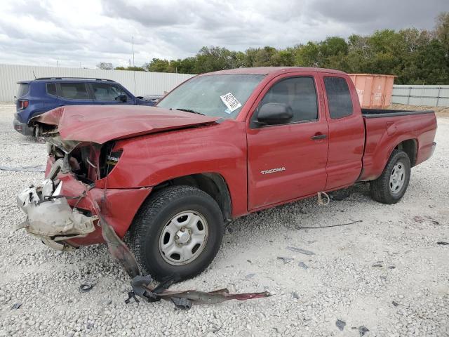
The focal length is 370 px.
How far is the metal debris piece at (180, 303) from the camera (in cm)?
283.0
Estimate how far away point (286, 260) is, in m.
3.674
